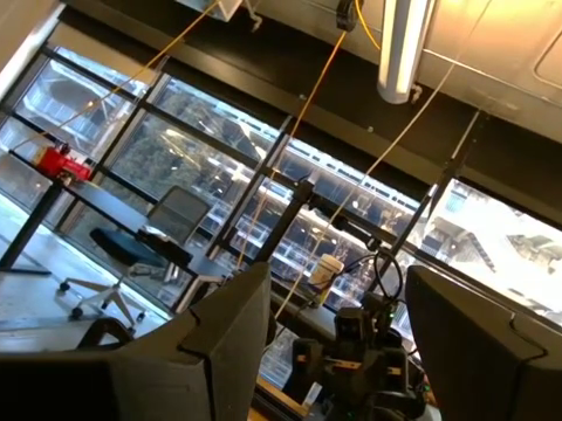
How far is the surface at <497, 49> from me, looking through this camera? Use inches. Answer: 106.8 in.
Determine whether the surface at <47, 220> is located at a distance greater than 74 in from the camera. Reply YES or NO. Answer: YES.
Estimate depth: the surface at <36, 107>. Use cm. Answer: 432.7 cm.
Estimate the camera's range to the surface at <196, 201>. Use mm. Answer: 3383 mm.
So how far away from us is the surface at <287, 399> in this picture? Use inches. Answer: 33.3 in.
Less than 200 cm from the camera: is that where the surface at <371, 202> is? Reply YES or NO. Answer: NO.
